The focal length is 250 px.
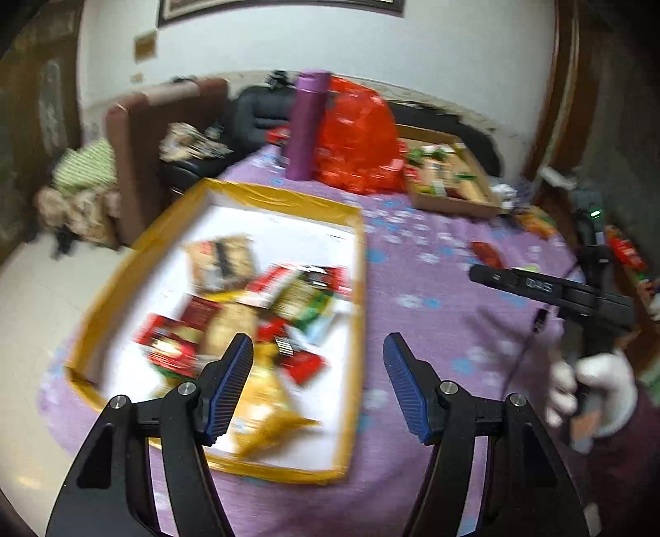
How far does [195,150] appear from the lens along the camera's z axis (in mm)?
1111

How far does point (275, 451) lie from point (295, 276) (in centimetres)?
15.2

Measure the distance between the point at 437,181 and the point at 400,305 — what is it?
12.52 inches

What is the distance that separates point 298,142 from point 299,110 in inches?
2.40

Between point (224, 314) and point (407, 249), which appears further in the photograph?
point (407, 249)

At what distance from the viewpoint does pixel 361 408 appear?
0.184 metres

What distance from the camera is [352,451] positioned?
156 mm

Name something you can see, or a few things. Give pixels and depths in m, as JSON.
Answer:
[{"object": "purple tablecloth", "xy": [433, 330], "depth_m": 0.251}, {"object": "yellow-rimmed tray", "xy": [288, 194], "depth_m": 0.335}]

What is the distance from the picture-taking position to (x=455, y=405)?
63mm

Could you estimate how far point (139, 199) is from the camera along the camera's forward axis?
1.052m

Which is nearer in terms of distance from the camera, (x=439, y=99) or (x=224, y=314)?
(x=224, y=314)

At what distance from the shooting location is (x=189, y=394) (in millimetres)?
69

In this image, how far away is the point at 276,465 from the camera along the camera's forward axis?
0.459 ft

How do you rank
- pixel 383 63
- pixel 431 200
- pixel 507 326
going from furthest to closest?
pixel 383 63
pixel 431 200
pixel 507 326

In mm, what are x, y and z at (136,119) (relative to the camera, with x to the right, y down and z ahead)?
(-838, -699, 792)

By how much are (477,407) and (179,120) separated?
62.59 inches

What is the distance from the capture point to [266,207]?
349 mm

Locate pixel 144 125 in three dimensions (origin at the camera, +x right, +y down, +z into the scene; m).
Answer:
(-0.833, -0.700, 0.861)
